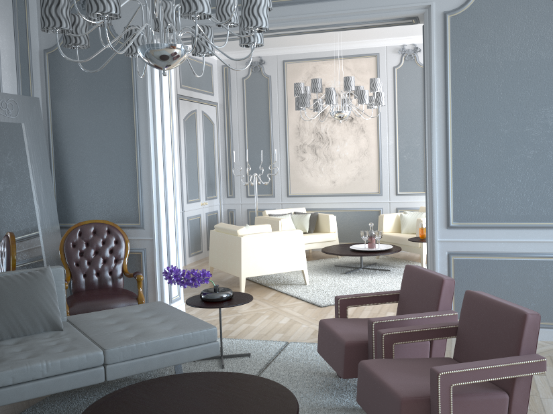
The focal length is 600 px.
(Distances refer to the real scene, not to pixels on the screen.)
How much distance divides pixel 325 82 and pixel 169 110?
11.5ft

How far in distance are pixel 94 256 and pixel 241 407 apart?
2.43 metres

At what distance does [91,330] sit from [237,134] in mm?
5345

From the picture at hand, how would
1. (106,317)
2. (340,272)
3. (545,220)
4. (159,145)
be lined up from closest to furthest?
(106,317) → (545,220) → (159,145) → (340,272)

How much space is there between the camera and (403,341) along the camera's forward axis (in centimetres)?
262

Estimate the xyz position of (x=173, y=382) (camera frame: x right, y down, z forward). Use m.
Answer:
(-0.47, 0.80, 2.75)

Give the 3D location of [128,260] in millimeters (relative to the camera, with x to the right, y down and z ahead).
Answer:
(-1163, 424, 4736)

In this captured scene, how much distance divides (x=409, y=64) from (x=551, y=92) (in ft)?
12.8

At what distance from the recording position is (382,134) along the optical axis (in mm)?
7649

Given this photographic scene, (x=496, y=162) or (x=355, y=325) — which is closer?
(x=355, y=325)

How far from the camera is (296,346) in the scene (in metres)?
3.91

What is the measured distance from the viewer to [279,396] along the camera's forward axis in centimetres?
253

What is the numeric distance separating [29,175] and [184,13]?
2827 mm

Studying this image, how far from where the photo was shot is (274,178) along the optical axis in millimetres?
8139

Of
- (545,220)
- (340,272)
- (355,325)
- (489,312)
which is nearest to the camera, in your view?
(489,312)

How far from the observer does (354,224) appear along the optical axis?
25.8 ft

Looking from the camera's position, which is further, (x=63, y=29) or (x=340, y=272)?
(x=340, y=272)

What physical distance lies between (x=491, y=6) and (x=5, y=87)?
3487 millimetres

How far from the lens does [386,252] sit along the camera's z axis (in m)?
6.24

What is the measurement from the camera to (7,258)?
13.9 ft

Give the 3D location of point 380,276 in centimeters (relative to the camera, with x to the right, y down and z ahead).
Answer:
(108, 72, 611)

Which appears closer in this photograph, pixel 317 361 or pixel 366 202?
pixel 317 361

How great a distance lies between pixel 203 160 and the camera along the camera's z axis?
7809 mm
